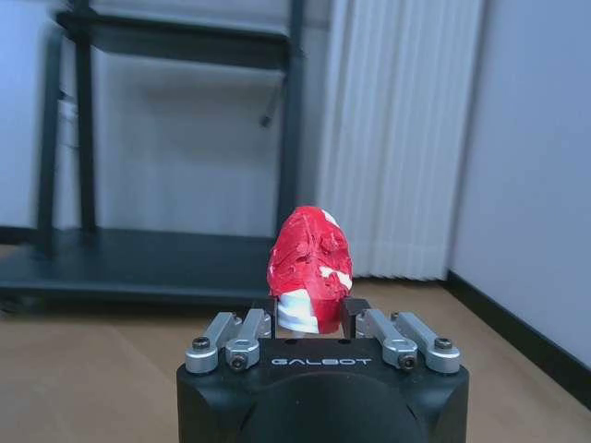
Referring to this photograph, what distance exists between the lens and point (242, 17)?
1.002 m

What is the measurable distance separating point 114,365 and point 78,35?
0.725 metres

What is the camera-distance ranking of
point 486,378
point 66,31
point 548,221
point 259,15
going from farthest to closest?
point 259,15 > point 66,31 > point 548,221 > point 486,378

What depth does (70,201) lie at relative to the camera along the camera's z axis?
1096 millimetres

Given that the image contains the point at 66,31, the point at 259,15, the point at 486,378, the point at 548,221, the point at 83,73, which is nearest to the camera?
the point at 486,378

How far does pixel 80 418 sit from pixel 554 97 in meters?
0.974

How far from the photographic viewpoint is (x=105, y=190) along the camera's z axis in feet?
3.589

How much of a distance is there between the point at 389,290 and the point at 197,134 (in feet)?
2.347

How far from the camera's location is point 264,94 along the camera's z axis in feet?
3.446

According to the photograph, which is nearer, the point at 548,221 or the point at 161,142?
the point at 548,221

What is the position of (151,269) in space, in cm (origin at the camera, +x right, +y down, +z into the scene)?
(-30.1, 9.6, 77.7)

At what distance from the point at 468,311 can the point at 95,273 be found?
34.74 inches

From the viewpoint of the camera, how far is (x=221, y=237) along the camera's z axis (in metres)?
1.061

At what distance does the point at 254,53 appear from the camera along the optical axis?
0.852 m

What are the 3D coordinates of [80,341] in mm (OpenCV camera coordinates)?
(-371, 207, 631)

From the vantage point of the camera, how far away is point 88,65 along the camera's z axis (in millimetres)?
880

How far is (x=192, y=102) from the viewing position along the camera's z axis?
1.046 metres

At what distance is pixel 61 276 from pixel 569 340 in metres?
0.946

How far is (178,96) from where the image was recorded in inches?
40.97

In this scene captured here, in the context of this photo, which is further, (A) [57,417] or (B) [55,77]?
(B) [55,77]

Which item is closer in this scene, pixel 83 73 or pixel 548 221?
pixel 548 221

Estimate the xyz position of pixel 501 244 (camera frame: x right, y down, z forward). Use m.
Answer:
(0.489, 0.046, 0.834)

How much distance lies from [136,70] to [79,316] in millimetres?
693
